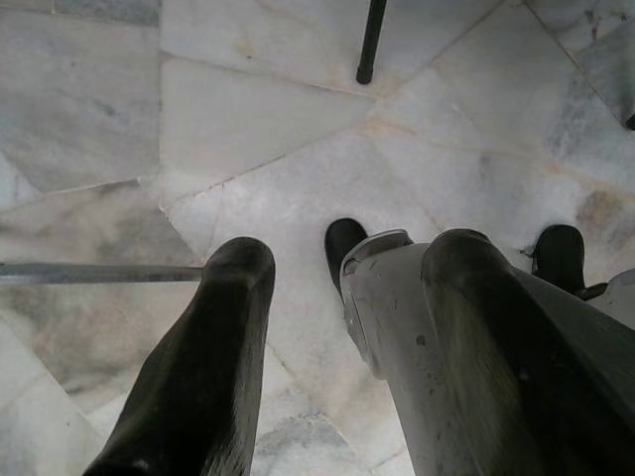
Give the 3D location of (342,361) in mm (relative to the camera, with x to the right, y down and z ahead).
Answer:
(36, 186, 599)

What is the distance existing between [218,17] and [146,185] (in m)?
0.27

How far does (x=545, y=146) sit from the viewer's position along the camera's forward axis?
0.58 m

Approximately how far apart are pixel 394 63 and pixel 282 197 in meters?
0.26

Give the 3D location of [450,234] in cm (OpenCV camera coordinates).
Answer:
(3.2, -0.1, 9.6)

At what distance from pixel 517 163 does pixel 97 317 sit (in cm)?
67.2

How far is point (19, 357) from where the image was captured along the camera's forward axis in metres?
0.60

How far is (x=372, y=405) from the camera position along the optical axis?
1.975 ft

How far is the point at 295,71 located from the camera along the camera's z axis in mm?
578

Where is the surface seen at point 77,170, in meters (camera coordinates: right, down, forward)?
(-0.361, -0.103, 0.585)

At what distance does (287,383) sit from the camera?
601 millimetres

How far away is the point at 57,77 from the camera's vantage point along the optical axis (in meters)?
0.58

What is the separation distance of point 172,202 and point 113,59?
0.23m

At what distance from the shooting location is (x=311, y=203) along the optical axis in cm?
58.7

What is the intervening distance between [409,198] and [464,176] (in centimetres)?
8.9

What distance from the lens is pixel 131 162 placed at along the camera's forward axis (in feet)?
1.92

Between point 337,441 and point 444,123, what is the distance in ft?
1.67

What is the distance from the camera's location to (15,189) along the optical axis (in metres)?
0.59
